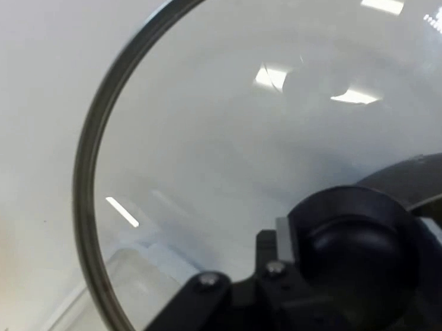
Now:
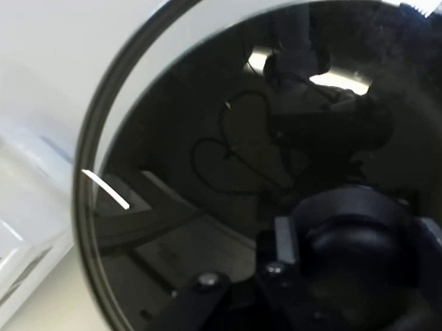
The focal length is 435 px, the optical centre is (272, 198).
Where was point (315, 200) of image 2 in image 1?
moved
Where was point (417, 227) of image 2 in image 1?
on the gripper
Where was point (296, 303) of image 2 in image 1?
on the gripper
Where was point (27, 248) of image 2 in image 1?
out of view
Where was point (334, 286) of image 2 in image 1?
moved
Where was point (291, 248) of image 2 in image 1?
on the gripper
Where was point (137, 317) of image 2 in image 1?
out of view
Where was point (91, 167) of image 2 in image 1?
hidden
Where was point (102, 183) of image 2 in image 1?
out of view
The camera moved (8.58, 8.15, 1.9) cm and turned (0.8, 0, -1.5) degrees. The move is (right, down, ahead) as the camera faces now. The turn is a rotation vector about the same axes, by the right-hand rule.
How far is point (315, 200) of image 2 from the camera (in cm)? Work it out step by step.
Match in image 1: it moved, so can't triangulate
Estimated depth ≈ 16.9 cm
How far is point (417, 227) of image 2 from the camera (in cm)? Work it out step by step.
Match in image 1: it moves with the camera, so can't triangulate
Estimated depth ≈ 16.4 cm
